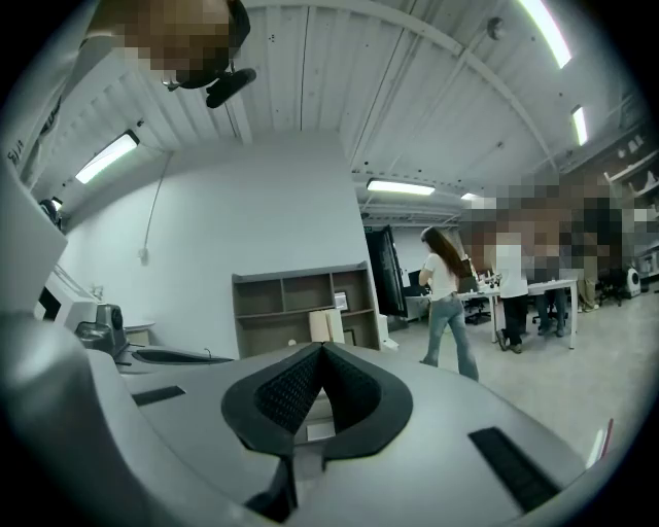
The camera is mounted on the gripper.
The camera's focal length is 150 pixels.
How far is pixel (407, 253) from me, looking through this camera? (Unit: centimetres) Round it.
I'd say 390 cm.
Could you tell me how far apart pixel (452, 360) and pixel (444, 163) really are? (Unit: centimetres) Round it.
298 cm or so.
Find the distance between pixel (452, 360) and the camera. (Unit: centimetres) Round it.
The depth is 146 cm.
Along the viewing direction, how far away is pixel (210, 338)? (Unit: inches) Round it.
The camera is 34 in from pixel (210, 338).
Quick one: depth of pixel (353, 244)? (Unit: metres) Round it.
The depth is 1.16 m.
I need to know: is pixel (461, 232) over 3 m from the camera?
yes
